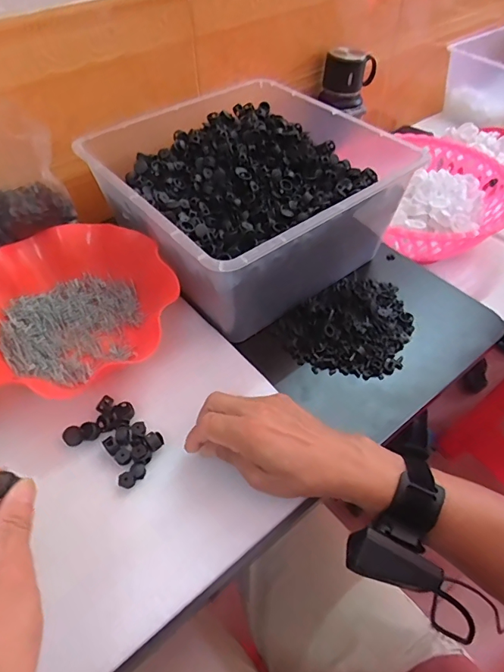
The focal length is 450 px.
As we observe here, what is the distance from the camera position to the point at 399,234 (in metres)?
0.63

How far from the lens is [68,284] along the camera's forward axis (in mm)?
529

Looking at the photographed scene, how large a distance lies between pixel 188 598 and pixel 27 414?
224 mm

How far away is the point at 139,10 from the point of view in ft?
1.75

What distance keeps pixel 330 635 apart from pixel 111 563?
25.6cm

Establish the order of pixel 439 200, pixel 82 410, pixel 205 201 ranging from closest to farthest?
pixel 82 410 → pixel 205 201 → pixel 439 200

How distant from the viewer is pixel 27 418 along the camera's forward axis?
0.43 meters

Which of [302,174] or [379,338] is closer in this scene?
[379,338]

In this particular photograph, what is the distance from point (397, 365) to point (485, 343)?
0.11 m

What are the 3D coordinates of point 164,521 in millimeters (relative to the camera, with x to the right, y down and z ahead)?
(-73, 154, 376)

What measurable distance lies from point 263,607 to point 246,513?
0.22 meters

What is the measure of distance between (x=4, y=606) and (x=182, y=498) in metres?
0.16

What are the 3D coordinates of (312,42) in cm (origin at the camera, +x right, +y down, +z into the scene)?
(9.8, -47.1, 71.9)

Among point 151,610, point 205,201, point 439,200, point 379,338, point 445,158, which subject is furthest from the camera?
point 445,158

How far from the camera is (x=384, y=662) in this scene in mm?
429

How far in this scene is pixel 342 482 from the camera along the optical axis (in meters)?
0.35

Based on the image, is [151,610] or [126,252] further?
[126,252]

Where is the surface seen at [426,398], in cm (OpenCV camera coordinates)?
(18.0, 6.5, 46.0)

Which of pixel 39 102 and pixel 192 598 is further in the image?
pixel 39 102

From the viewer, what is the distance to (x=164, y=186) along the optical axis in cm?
56.6

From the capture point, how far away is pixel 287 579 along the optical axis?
1.675 feet

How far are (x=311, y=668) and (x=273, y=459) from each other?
265mm

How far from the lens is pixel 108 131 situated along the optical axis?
0.54m
